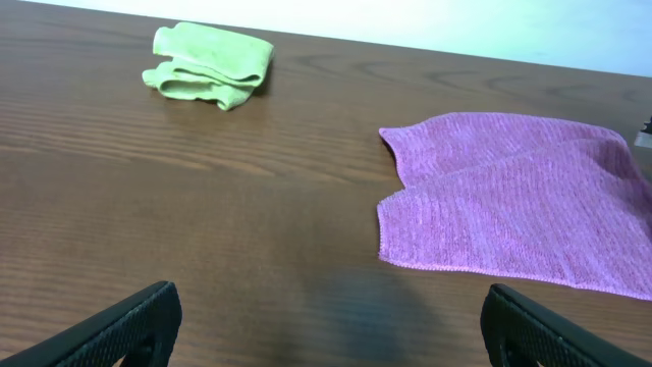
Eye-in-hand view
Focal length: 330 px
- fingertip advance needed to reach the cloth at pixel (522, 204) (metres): 0.212
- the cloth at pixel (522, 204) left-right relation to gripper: right
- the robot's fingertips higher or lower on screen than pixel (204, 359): higher
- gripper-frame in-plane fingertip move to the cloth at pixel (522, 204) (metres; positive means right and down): (0.191, 0.088)
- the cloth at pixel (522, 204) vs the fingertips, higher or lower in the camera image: higher
